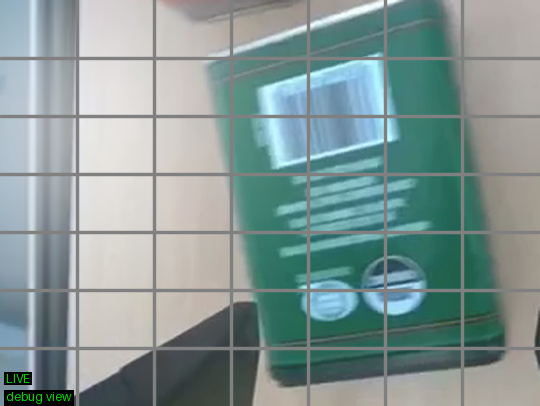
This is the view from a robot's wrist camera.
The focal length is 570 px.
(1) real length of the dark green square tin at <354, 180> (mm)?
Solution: 81
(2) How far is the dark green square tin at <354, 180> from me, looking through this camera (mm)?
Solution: 128
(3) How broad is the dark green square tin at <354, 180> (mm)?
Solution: 56
